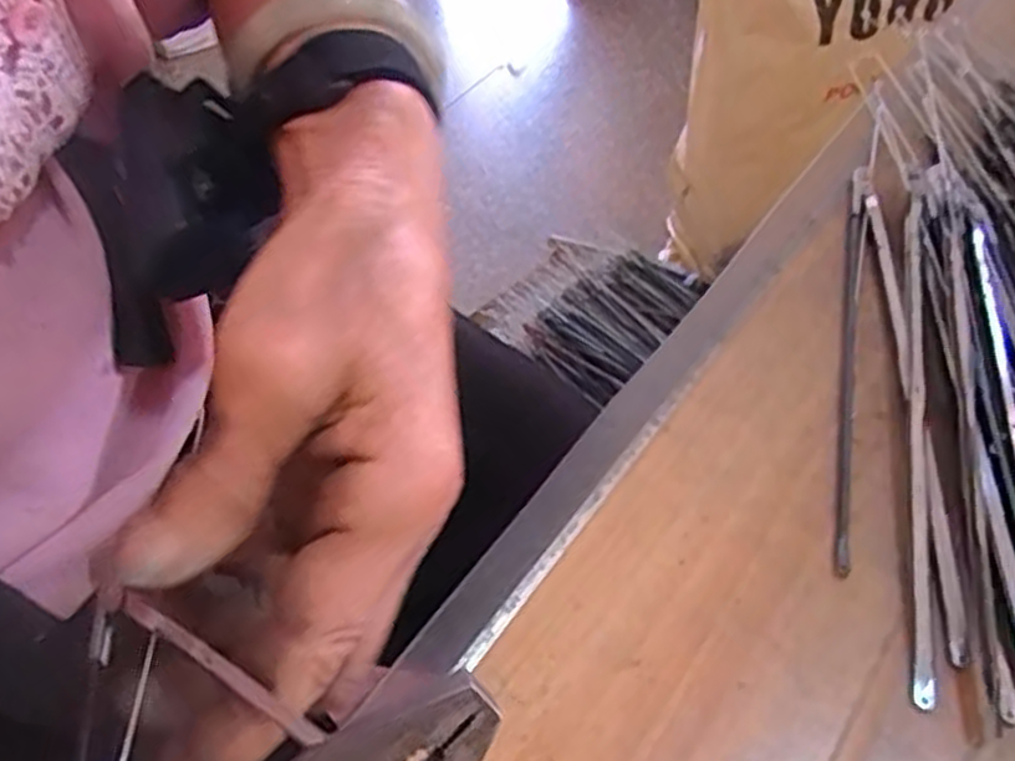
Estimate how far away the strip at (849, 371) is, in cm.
28.2
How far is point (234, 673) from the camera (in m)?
0.183
